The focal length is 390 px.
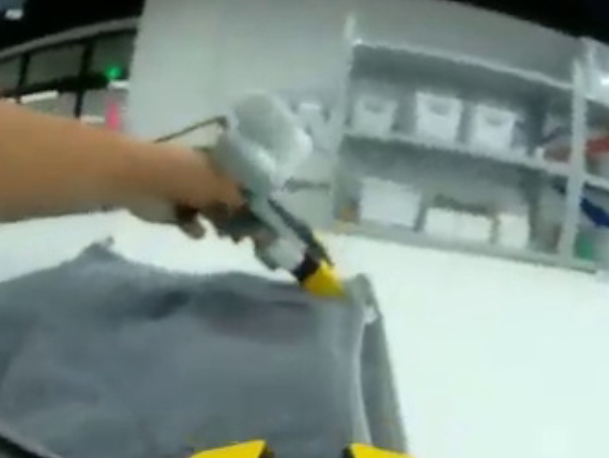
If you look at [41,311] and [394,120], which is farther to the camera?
[394,120]

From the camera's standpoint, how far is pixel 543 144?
8.366 ft

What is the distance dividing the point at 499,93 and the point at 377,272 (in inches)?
96.60

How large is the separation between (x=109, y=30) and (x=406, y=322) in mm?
4130

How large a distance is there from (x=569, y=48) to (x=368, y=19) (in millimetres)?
1750

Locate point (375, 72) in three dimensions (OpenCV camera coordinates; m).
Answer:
(0.505, -1.117, 2.608)

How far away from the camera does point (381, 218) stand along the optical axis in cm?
242.9

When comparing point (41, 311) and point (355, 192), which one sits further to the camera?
point (355, 192)

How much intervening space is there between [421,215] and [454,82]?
984 mm

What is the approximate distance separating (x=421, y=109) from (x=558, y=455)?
2.136 meters

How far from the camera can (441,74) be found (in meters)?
2.367

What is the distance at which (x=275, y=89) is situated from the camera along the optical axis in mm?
2776

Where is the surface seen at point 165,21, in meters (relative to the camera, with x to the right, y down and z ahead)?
(-1.061, -1.652, 2.620)

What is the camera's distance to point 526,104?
8.287 ft

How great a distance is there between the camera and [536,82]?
2003mm

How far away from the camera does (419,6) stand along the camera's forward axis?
2.642 m

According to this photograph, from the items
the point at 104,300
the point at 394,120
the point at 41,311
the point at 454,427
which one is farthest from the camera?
the point at 394,120

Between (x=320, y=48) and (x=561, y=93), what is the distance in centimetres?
174.2

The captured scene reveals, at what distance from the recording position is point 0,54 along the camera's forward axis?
334.2cm

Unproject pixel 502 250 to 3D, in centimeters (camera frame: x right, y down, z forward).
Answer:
(122.7, 10.8, 220.4)

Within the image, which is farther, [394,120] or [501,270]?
[394,120]

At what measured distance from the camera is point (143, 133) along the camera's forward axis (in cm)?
269.7

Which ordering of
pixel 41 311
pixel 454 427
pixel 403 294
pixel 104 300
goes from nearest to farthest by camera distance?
1. pixel 454 427
2. pixel 41 311
3. pixel 104 300
4. pixel 403 294
